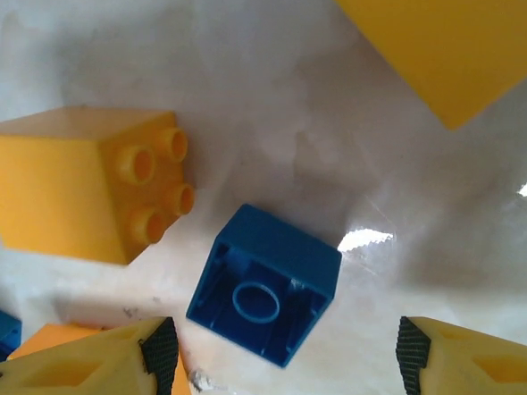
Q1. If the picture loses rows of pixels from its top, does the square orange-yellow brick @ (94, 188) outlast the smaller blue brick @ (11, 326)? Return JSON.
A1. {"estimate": "no"}

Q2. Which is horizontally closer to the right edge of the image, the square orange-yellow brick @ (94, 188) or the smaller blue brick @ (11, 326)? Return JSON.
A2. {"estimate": "the square orange-yellow brick"}

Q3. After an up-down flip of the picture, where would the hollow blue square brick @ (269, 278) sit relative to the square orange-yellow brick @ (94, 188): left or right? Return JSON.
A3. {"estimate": "right"}

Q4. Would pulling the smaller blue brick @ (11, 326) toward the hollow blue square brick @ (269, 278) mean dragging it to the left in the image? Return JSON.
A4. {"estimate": "no"}

